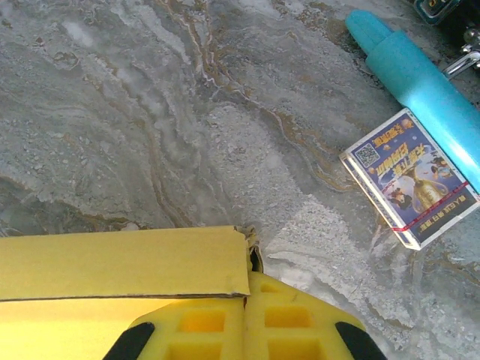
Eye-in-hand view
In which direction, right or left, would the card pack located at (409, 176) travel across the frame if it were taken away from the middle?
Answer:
right
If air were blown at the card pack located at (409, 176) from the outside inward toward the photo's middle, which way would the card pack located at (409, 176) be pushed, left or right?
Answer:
left
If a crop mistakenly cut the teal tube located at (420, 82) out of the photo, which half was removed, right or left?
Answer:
right
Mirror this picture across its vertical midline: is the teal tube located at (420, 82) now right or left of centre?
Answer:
left
